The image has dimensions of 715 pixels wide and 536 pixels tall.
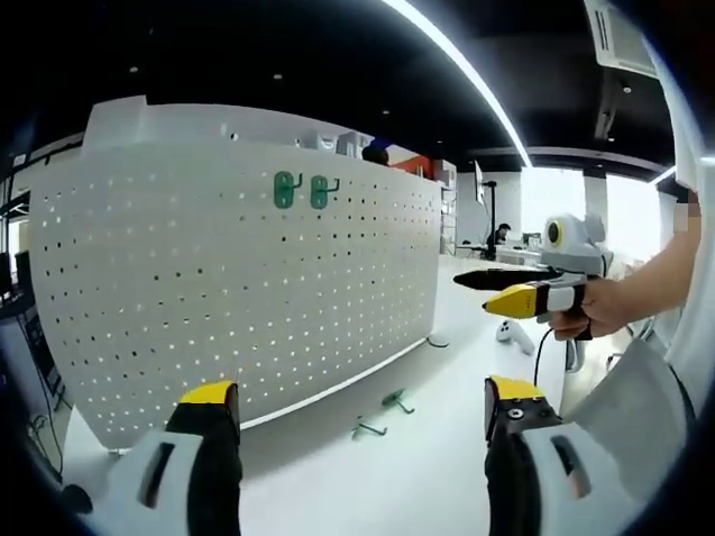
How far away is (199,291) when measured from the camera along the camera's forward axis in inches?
8.39

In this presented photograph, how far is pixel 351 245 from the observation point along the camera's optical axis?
348 millimetres

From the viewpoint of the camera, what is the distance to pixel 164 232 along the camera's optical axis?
0.585ft

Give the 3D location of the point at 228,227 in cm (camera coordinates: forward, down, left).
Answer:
(22.7, -4.4, 13.9)

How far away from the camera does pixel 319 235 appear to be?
1.012ft

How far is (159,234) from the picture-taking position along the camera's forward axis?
175mm

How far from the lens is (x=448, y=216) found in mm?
4337

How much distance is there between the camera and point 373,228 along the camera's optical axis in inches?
14.69

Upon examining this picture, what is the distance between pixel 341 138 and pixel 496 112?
209.8cm

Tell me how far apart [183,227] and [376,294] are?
12.16 inches

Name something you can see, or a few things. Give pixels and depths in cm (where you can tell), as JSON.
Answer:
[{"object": "white table", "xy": [368, 493]}, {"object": "white pegboard", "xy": [222, 291], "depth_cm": 23.2}]

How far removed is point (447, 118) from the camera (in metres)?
3.095

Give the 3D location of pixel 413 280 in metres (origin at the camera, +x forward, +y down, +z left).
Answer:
(0.470, 0.025, -0.113)

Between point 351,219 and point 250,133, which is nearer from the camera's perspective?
point 351,219

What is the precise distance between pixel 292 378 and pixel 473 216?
5178mm

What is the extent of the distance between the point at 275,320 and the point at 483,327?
56.9cm

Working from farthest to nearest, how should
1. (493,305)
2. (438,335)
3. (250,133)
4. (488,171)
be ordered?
(488,171)
(250,133)
(438,335)
(493,305)

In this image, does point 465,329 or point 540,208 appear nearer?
point 465,329
